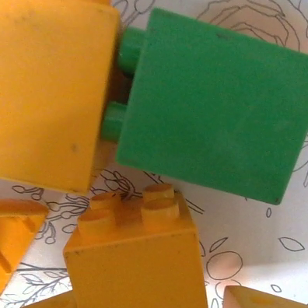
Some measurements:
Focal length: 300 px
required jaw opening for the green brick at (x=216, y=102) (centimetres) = 4
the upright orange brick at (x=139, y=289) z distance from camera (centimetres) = 7
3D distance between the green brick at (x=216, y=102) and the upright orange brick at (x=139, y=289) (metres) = 0.05
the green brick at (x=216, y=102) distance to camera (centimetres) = 6
